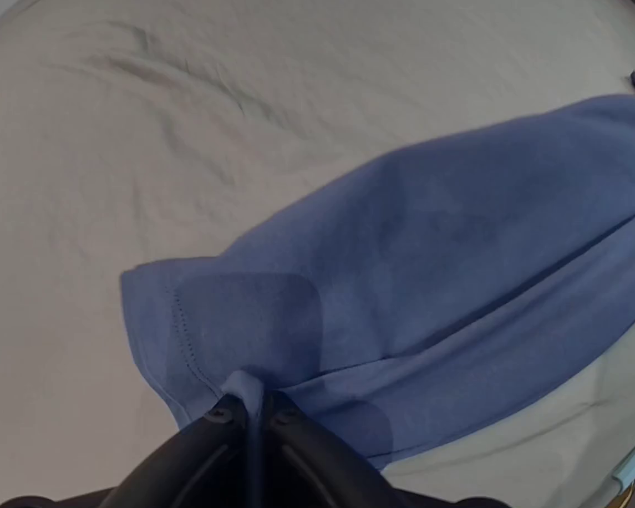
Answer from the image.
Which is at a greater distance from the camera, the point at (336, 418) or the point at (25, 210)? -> the point at (25, 210)
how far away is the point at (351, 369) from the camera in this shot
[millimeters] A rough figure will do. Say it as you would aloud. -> one hundred thirty-nine millimetres
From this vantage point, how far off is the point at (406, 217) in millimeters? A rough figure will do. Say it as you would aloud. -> one hundred fifty-five millimetres
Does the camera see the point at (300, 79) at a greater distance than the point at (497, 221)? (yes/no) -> yes
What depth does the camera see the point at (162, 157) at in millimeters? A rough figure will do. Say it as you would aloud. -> one hundred seventy-seven millimetres
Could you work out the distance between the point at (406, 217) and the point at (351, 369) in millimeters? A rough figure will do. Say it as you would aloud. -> seventy-eight millimetres
